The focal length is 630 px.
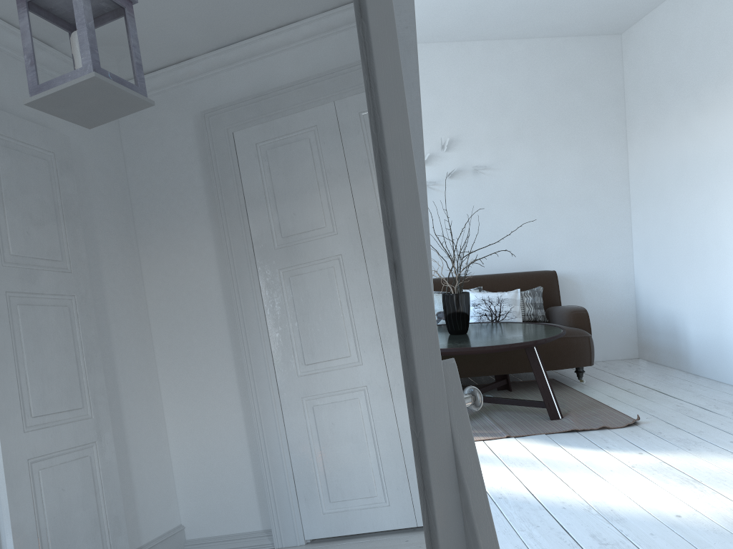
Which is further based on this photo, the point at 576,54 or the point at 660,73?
the point at 576,54

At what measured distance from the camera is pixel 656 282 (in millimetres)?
5188

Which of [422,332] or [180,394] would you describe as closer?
[180,394]

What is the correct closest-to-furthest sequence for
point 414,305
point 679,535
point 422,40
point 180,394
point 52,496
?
1. point 52,496
2. point 180,394
3. point 414,305
4. point 679,535
5. point 422,40

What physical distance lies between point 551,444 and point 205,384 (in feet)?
10.1

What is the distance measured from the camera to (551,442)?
3.33 metres

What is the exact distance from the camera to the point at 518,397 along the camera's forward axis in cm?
439

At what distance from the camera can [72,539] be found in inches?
17.6

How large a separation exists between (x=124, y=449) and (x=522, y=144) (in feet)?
17.5

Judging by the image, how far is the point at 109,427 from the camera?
18.5 inches

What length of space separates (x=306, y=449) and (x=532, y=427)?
3.27 metres

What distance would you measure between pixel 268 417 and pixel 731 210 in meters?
4.45

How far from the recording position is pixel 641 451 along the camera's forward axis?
10.1ft

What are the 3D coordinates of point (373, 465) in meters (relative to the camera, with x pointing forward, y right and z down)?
(0.62, 0.01, 0.18)

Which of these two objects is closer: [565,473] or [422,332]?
[422,332]

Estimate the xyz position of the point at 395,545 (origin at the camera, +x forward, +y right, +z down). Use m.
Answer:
(0.63, 0.03, 0.26)

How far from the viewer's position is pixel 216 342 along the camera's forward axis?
1.74 feet

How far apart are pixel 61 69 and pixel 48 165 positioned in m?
0.08

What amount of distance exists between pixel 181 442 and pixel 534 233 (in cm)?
524

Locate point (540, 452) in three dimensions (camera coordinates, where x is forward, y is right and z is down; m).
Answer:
(3.16, 0.87, 0.83)

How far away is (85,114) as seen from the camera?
1.59ft

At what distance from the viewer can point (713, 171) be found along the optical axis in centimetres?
435

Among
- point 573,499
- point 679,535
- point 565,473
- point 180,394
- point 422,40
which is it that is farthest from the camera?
point 422,40
